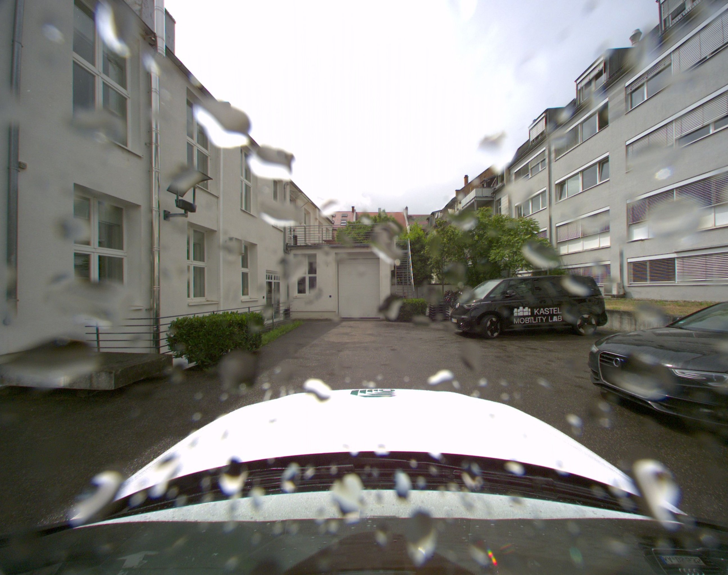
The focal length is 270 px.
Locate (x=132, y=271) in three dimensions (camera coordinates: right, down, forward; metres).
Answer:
(-5.66, -0.34, 6.53)

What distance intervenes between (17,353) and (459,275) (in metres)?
25.8

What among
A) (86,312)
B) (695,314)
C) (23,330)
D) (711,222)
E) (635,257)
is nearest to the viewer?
(695,314)

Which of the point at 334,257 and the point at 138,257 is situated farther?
the point at 334,257

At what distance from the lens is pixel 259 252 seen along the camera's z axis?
1226cm

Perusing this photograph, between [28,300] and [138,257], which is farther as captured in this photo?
[138,257]

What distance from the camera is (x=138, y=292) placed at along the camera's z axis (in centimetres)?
655

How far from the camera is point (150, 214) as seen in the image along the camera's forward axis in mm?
6756

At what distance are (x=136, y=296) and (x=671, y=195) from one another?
20.6 m

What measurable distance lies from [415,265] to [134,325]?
21028 millimetres

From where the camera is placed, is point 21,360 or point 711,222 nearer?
point 21,360

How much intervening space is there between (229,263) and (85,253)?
4.44 m

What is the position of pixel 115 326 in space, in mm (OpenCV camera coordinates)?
(-5489, 879, 5895)

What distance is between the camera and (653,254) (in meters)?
13.2

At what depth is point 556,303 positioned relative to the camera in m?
8.46

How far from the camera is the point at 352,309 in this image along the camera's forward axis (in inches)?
618

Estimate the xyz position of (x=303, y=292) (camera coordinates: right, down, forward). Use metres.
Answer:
(-4.45, 0.44, 18.49)

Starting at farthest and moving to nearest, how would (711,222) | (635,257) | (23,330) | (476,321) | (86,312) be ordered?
(635,257)
(711,222)
(476,321)
(86,312)
(23,330)

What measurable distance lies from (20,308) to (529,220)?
77.2ft

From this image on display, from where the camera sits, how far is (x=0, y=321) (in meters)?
4.17

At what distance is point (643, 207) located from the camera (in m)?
14.4

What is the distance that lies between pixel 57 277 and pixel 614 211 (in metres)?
22.1

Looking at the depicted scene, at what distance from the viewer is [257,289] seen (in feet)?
39.8
